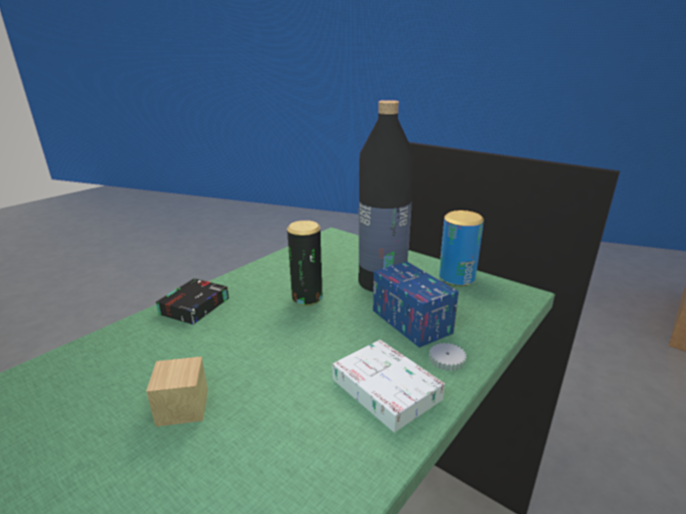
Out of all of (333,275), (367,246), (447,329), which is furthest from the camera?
(333,275)

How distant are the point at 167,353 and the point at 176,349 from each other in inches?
0.51

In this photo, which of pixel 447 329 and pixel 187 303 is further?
pixel 187 303

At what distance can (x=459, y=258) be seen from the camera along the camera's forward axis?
0.771 m

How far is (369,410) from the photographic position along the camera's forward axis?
52.1 centimetres

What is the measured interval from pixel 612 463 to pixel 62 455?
1713 mm

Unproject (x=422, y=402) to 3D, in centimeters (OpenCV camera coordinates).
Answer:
(9.1, 16.7, 50.7)

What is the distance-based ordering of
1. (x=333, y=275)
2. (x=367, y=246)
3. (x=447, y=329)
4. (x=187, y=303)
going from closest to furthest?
1. (x=447, y=329)
2. (x=187, y=303)
3. (x=367, y=246)
4. (x=333, y=275)

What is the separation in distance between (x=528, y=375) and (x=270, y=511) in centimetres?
95.9

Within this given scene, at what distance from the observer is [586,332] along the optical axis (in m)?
2.255

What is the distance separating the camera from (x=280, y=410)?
20.68 inches

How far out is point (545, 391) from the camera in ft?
3.812

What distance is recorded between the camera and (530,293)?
77.2 centimetres

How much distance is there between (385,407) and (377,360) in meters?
0.082

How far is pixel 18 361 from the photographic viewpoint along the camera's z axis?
6.833 feet

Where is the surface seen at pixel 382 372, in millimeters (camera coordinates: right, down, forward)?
(48, 142, 545)

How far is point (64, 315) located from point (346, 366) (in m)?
2.433

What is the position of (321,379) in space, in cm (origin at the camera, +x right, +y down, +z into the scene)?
(-2.8, 16.0, 57.3)

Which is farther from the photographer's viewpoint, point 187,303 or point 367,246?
point 367,246

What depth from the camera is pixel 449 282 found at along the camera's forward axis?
2.615ft

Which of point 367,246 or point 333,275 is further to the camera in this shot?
point 333,275

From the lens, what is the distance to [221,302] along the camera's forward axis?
0.744m

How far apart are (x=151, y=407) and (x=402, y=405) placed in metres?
0.279
